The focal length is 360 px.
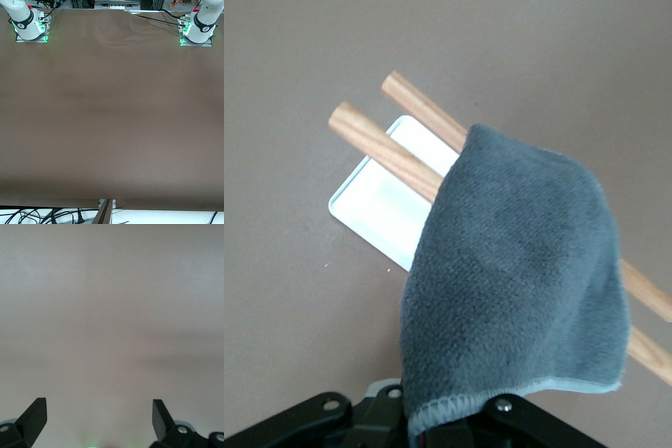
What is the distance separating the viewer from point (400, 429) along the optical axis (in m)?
0.097

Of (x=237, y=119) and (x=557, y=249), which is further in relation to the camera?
(x=237, y=119)

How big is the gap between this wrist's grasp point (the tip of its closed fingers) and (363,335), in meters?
0.136

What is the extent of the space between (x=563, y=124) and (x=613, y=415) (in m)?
0.269

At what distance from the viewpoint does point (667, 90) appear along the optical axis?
0.367 meters

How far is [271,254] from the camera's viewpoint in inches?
10.93

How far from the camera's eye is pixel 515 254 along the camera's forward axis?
0.130 metres

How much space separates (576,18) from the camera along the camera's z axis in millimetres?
354

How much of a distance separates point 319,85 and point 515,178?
223mm

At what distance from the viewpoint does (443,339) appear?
0.108 meters

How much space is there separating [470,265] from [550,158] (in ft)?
0.223

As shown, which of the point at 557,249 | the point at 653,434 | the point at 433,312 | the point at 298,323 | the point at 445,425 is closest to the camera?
the point at 445,425

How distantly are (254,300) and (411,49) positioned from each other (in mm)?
244

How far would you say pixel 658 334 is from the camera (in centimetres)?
33.6

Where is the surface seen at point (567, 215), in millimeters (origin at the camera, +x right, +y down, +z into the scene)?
(47, -3, 143)

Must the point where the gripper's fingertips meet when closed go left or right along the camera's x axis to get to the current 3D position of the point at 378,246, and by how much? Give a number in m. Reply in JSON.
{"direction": "left", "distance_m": 0.047}

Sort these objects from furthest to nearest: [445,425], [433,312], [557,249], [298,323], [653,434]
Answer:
[653,434], [298,323], [557,249], [433,312], [445,425]

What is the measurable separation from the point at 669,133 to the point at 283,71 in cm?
36.6

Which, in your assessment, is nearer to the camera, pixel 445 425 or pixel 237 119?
pixel 445 425

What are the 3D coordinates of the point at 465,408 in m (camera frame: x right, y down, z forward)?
(0.005, 0.052, 0.100)

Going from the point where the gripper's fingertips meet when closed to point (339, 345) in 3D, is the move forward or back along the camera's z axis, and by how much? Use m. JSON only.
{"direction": "forward", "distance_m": 0.117}

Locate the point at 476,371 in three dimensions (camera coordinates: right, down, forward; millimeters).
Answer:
(8, 44, 106)

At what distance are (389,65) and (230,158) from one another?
150mm

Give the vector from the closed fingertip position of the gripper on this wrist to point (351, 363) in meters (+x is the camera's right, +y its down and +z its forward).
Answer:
(-0.066, 0.045, 0.117)

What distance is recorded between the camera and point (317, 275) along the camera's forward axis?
0.927ft

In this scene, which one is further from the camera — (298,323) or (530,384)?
(298,323)

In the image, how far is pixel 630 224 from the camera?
0.342m
